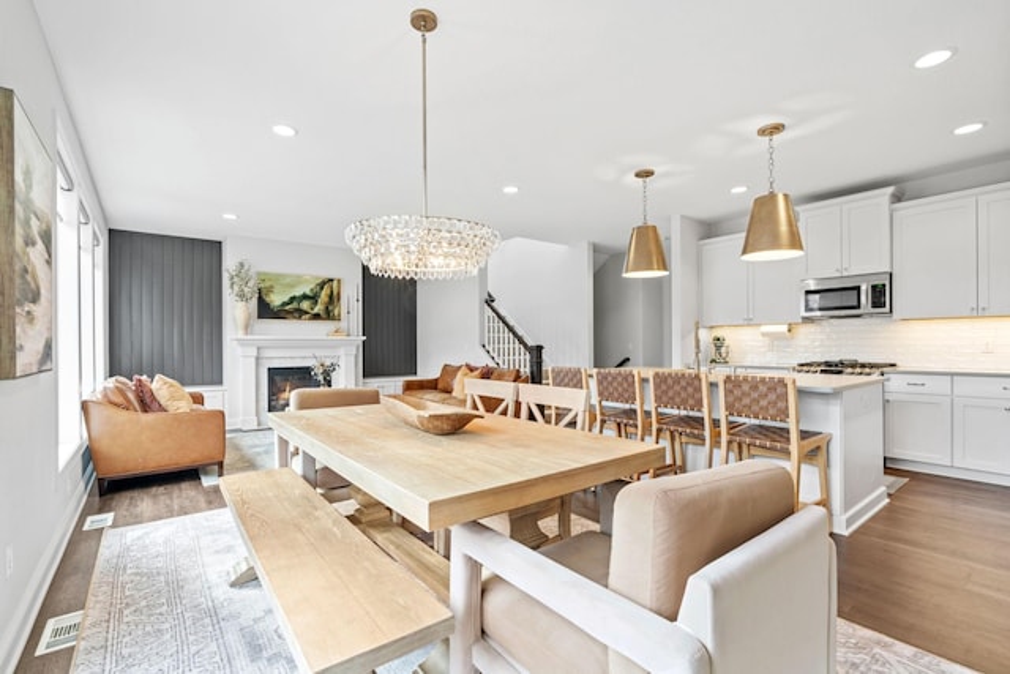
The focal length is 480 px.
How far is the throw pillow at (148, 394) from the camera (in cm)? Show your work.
Edges: (136, 375), (154, 412)
Physical span ≈ 35.4 cm
Span in the image = sqrt((154 - 136)^2 + (412 - 375)^2) = 41 px
Distance = focal length * physical span / span in the image = 480 * 35.4 / 41 = 414.4 cm
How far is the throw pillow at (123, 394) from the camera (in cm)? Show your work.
Edges: (98, 390), (142, 408)
Physical span ≈ 37.8 cm
Span in the image = sqrt((142 - 98)^2 + (408 - 390)^2) = 48 px
Distance = focal length * physical span / span in the image = 480 * 37.8 / 48 = 378.0 cm
